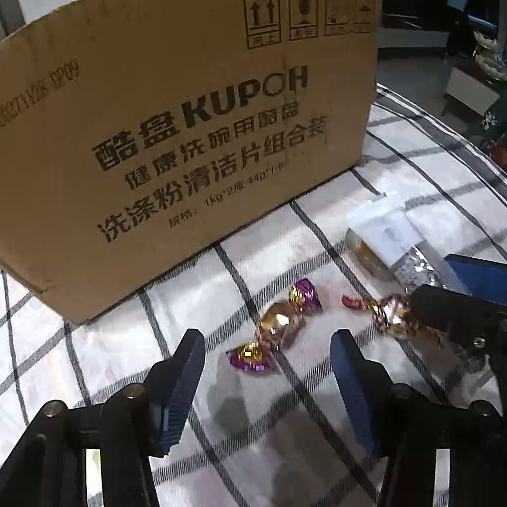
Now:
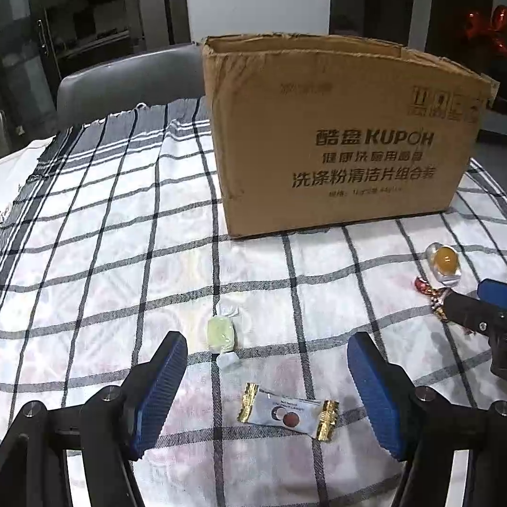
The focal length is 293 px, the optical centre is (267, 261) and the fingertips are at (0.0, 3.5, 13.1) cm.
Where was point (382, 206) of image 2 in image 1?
[262, 197]
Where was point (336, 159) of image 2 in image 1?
[150, 174]
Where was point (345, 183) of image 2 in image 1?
[187, 198]
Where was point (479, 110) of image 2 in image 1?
[374, 11]
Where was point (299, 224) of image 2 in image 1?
[154, 273]
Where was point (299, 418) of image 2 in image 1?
out of view
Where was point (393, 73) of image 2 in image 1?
out of view
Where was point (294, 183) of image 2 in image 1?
[107, 236]
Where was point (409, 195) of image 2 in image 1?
[299, 167]
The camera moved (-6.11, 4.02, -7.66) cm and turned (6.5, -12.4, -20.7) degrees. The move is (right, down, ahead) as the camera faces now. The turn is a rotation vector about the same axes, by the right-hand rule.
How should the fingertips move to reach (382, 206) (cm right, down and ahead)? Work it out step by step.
Same point in image 1: (262, 197)
Lens distortion: too large to triangulate
Depth by eye ≈ 25.1 cm
Right of the camera ≈ 10.6 cm
Down from the camera ≈ -5.1 cm
From the fingertips = (right, down, depth) - fingertips = (10.6, -5.1, 25.1) - (0.0, 3.5, 13.1) = (10.6, -8.6, 12.0) cm
Between the fingers? no
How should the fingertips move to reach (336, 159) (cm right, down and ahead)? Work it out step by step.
Same point in image 1: (150, 174)
Lens distortion: too large to triangulate
Depth by eye ≈ 20.2 cm
Right of the camera ≈ 5.1 cm
Down from the camera ≈ -7.6 cm
From the fingertips = (right, down, depth) - fingertips = (5.1, -7.6, 20.2) - (0.0, 3.5, 13.1) = (5.1, -11.1, 7.1) cm
Between the fingers? no
